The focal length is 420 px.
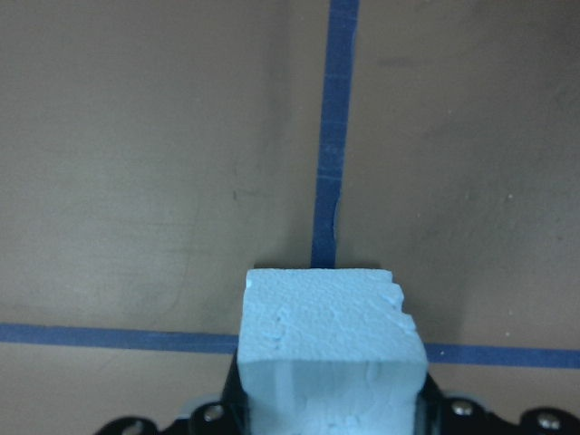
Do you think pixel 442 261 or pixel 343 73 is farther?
pixel 442 261

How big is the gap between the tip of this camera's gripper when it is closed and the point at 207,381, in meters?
0.060

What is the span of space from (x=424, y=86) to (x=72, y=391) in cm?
20.0

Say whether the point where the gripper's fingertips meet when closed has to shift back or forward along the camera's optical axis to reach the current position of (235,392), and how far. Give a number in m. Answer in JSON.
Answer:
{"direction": "back", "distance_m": 0.041}

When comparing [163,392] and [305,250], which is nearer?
[305,250]

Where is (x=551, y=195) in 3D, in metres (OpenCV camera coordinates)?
(0.100, -0.008, 0.163)

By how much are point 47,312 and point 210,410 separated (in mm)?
108

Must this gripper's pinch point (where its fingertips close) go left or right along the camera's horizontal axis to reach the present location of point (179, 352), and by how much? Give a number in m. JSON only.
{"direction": "left", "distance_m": 0.062}

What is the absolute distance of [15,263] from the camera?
173mm

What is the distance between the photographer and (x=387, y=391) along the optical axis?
0.119 meters

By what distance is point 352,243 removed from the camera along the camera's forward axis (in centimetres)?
17.0

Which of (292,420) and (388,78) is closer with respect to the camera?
(292,420)

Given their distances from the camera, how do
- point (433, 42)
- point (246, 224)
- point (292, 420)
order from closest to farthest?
point (292, 420) → point (433, 42) → point (246, 224)

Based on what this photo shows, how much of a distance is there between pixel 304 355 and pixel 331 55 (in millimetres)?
101

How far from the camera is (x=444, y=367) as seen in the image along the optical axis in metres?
0.186

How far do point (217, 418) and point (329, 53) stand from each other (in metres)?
0.121

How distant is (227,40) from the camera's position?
0.147 meters

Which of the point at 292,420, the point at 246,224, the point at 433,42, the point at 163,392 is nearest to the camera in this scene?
the point at 292,420

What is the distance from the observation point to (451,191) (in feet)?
0.535

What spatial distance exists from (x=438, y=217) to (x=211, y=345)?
11.1 cm

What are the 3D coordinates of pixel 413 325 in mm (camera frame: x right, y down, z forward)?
(37, 35, 132)

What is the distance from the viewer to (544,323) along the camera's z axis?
0.592 ft

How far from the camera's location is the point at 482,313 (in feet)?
0.587

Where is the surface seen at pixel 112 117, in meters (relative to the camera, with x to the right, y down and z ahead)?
(-0.068, -0.036, 0.155)

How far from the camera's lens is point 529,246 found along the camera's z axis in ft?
0.556

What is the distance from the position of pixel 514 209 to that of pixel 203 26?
5.34 inches

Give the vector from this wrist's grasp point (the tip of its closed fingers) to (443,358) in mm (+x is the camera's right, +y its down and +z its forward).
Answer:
(55, 4, 26)
